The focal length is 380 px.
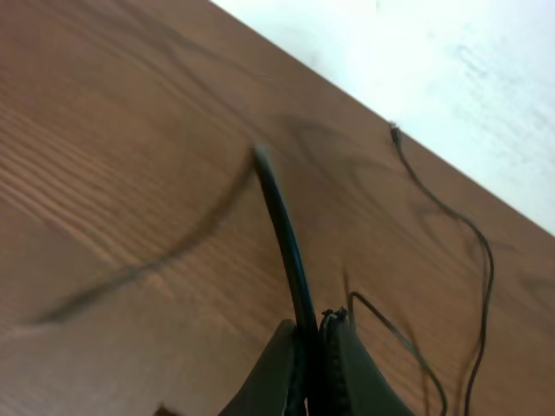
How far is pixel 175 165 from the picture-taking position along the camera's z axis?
421 millimetres

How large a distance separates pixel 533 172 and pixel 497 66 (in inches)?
6.70

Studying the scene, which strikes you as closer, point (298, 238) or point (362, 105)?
point (298, 238)

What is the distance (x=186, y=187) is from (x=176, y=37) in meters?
0.20

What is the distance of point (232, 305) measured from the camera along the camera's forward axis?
0.38 meters

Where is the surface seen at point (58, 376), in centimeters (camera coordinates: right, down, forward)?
(-18.1, 14.0, 32.8)

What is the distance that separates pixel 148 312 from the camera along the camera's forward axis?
363 mm

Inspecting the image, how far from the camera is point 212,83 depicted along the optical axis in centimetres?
47.0

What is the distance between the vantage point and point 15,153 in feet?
1.26

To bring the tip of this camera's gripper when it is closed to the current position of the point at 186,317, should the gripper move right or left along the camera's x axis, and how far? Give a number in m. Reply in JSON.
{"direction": "left", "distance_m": 0.095}

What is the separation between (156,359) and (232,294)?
0.09m

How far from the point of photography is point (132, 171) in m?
0.41

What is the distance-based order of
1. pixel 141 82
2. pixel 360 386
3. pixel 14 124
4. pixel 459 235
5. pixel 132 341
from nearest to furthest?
pixel 360 386 < pixel 132 341 < pixel 14 124 < pixel 141 82 < pixel 459 235

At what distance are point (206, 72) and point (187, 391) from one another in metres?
0.36

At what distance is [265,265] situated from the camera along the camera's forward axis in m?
0.41

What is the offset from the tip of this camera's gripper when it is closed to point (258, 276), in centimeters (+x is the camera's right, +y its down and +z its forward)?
(-2.8, 3.9, 30.7)

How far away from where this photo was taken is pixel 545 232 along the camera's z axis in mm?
541

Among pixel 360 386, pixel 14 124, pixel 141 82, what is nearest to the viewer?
pixel 360 386

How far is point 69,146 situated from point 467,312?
1.619 feet

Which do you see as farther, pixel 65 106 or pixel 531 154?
pixel 531 154

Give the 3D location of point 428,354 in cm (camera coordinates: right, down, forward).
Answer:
(17.6, 17.1, 42.1)

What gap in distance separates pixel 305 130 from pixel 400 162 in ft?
0.46

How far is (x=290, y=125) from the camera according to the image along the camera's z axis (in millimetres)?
480

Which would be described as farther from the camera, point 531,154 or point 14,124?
point 531,154

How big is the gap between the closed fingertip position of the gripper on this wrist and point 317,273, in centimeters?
32.9

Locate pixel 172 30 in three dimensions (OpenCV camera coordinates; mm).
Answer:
(-130, -222, 482)

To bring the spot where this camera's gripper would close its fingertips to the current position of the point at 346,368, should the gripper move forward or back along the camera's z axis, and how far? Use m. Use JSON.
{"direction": "back", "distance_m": 0.028}
